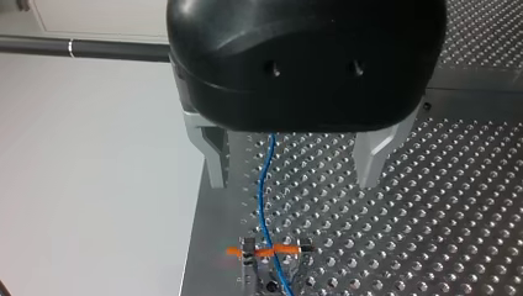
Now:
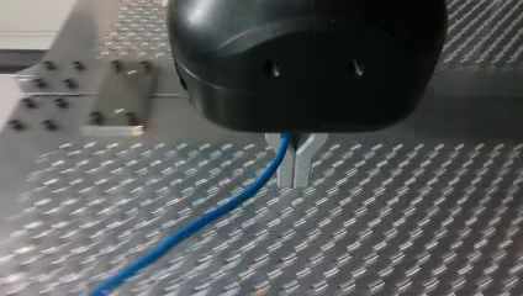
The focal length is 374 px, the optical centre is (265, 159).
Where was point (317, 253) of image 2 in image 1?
[445, 182]
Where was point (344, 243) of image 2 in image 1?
[462, 178]
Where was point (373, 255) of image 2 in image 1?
[482, 186]
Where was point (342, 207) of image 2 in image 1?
[457, 157]
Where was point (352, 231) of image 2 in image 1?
[466, 171]
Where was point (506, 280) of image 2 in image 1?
out of view
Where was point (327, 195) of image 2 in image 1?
[445, 150]
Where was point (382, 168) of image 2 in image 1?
[482, 135]
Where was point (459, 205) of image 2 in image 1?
out of view
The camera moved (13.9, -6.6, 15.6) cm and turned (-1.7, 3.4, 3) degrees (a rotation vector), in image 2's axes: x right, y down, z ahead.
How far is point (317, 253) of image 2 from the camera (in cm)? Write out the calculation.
Match in image 1: (445, 182)
Lens distortion: small
Corrected for the turn = (445, 182) rotated by (1.7, -3.4, -3) degrees = (419, 162)
Disparity in x = 419 - 317 = 102 px
Pixels from centre = 419 - 265 = 154 px
Depth = (focal length * move right - pixels from centre * move ahead) / disparity = (374 * 13.9 - 154 * 15.6) / 102 = (5198.6 - 2402.4) / 102 = 2796.2 / 102 = 27.4 cm
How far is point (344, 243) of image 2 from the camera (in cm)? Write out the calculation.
Match in image 1: (462, 178)
Lens distortion: small
Corrected for the turn = (462, 178) rotated by (1.7, -3.4, -3) degrees = (435, 157)
Disparity in x = 435 - 344 = 91 px
Pixels from centre = 435 - 265 = 170 px
Depth = (focal length * move right - pixels from centre * move ahead) / disparity = (374 * 13.9 - 170 * 15.6) / 91 = (5198.6 - 2652) / 91 = 2546.6 / 91 = 28.0 cm
